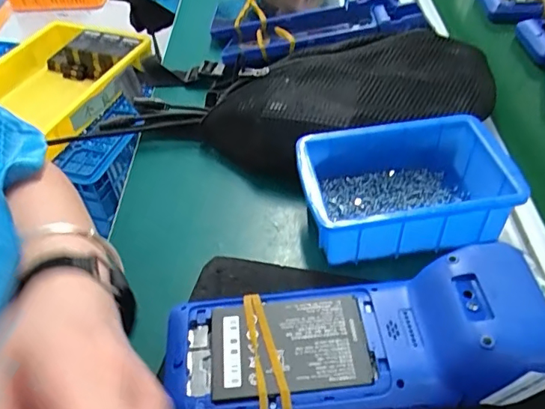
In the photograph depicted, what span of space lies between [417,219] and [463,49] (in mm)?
220

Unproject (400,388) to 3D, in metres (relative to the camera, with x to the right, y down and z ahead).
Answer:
(0.070, 0.100, 0.274)

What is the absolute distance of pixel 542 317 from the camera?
269 mm

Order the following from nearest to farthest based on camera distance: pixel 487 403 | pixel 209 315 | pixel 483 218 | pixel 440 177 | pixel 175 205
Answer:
pixel 487 403 → pixel 209 315 → pixel 483 218 → pixel 440 177 → pixel 175 205

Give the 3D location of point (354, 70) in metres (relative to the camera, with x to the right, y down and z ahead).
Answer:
(0.073, -0.120, 0.450)

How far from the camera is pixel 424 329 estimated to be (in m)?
0.291

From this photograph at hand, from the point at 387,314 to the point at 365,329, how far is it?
0.057 feet

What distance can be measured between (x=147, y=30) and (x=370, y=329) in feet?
3.762

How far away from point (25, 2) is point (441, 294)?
84.46 inches

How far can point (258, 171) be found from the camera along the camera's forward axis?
432 millimetres

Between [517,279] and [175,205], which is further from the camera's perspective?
[175,205]

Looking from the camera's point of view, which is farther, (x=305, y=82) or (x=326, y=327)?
(x=305, y=82)

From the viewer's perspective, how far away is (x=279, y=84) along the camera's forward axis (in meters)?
0.434

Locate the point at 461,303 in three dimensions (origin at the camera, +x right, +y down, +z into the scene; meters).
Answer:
(0.105, 0.055, 0.279)

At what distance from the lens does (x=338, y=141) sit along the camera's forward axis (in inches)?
15.22

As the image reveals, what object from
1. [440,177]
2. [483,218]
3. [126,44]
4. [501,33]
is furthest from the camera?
[126,44]

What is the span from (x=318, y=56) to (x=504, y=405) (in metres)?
0.312

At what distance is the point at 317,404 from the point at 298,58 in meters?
0.297

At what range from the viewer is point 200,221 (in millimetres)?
451

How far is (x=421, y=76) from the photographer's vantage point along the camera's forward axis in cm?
44.9

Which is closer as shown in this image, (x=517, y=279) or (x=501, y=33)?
(x=517, y=279)

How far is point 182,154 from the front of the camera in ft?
1.524

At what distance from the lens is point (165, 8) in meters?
1.154
